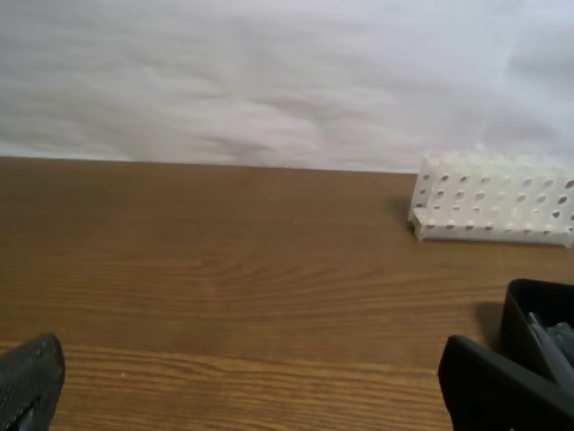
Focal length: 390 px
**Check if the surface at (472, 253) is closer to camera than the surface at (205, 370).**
No

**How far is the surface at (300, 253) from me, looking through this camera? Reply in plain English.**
The range from the camera to the surface at (300, 253) is 43.5cm.

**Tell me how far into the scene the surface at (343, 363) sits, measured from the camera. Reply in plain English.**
Along the camera's viewing axis, the surface at (343, 363) is 31.1cm out.

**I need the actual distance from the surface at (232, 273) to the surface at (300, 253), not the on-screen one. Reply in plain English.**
The direct distance between the surface at (232, 273) and the surface at (300, 253) works out to 8.2cm.

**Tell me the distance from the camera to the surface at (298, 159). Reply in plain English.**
The surface at (298, 159) is at a depth of 63.6cm.

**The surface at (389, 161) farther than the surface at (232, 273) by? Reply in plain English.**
Relative to the camera, the surface at (389, 161) is deeper than the surface at (232, 273) by 24.1cm.

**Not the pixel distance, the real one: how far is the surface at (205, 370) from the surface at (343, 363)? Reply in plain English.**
Straight-line distance, the surface at (205, 370) to the surface at (343, 363): 10.9cm.

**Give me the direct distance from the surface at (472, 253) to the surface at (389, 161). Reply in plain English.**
distance from the surface at (472, 253) to the surface at (389, 161) is roughly 22.7cm

